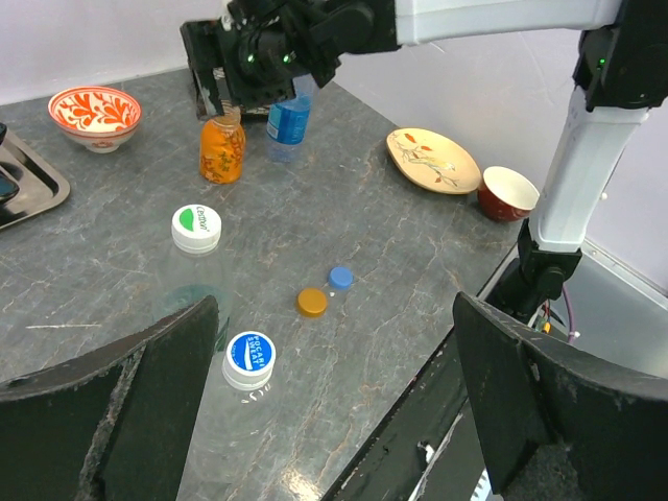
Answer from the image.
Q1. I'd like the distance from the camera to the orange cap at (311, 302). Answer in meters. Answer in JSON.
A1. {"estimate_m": 0.526}

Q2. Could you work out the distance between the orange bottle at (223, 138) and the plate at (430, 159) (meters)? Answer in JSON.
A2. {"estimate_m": 0.437}

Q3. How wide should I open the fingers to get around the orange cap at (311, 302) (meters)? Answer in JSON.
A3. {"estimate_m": 0.038}

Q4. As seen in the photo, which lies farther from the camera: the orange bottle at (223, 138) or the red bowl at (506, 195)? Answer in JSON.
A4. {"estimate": "red bowl"}

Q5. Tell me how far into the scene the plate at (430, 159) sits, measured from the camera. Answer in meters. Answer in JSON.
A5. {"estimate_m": 0.834}

